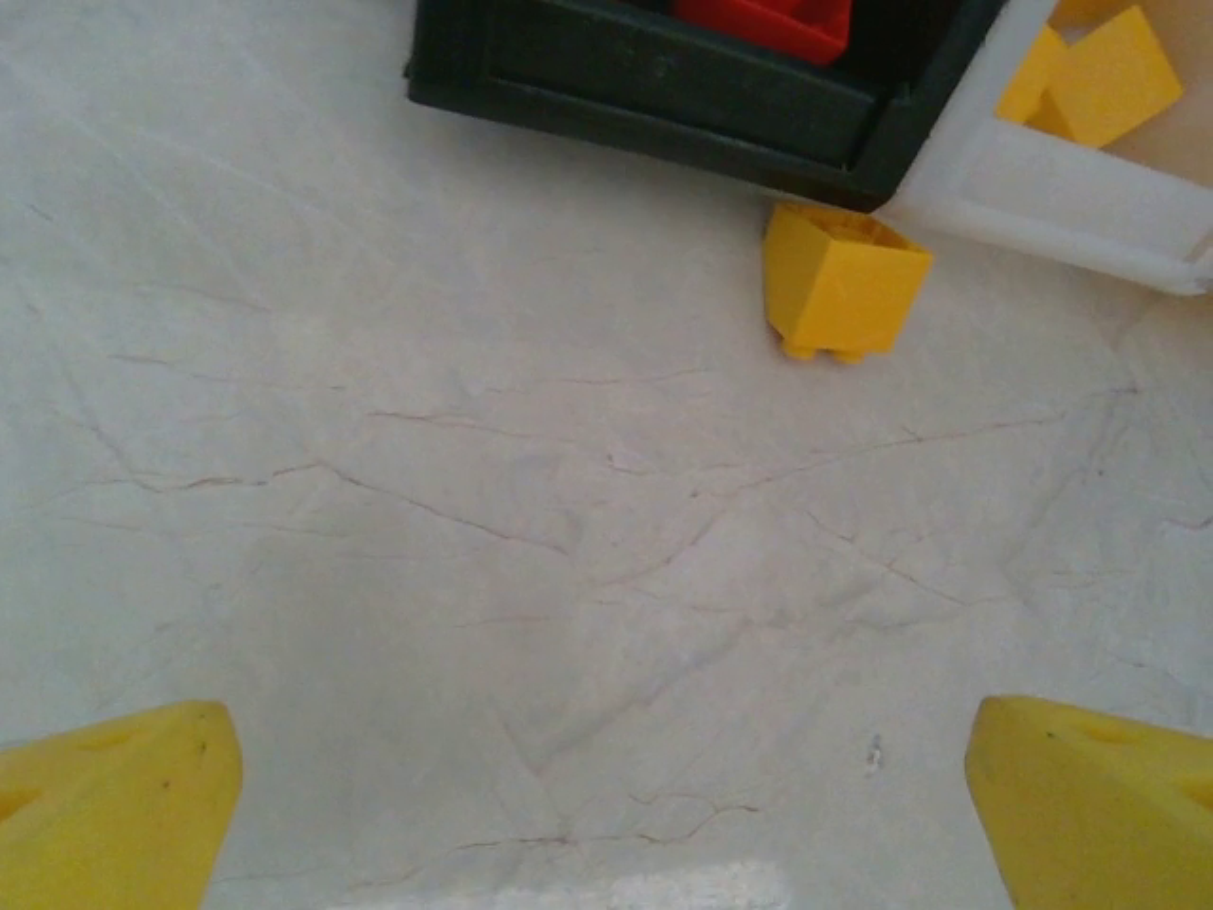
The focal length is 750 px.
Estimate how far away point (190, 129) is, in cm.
16.4
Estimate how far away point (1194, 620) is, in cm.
25.0
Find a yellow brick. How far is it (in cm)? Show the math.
Position in the image: (844, 281)
Edge pixels: (764, 274), (911, 302)
Size in pixels = √((911 − 764)² + (302 − 274)²) = 150 px
True size ≈ 3.9 cm
Distance = focal length × true size ÷ size in pixels = 750 × 3.9 ÷ 150 = 19.5 cm
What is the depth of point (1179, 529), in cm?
25.2
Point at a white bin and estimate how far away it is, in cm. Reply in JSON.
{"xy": [1064, 200], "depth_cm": 19.6}
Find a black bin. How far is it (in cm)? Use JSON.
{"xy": [645, 86], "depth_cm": 16.2}
